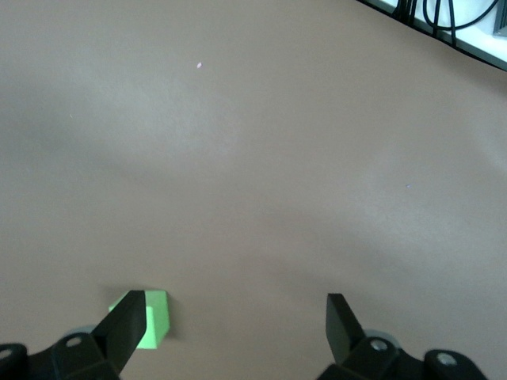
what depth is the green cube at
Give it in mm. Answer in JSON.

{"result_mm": 439}

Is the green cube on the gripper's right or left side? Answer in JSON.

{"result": "left"}

